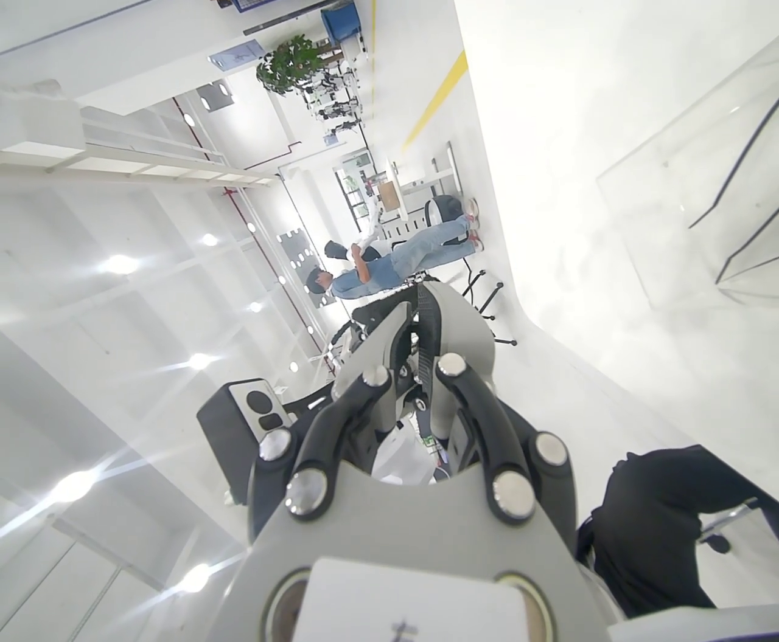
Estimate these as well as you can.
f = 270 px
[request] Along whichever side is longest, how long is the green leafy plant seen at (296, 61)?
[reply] It's 107.3 cm long.
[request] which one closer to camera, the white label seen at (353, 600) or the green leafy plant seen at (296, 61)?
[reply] The white label is closer.
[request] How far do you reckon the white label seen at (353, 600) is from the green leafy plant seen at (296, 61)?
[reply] approx 605.7 cm
